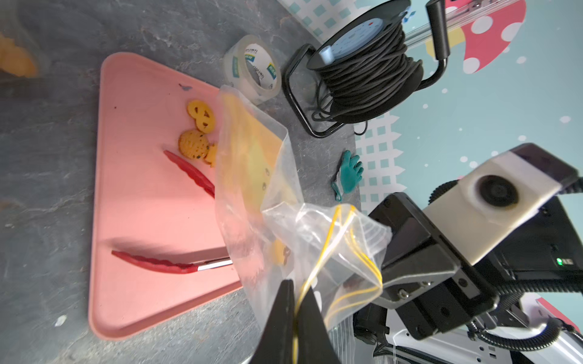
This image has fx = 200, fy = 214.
remaining gripper advance to the pink tray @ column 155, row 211? In millimetres, please. Format: JSON
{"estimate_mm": 149}
in my own camera frame should I move up or down so I'm pointing straight at the tape roll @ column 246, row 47
Format: JSON
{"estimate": "up"}
In this picture, the tape roll is left of the gripper or right? Format: JSON
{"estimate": "left"}
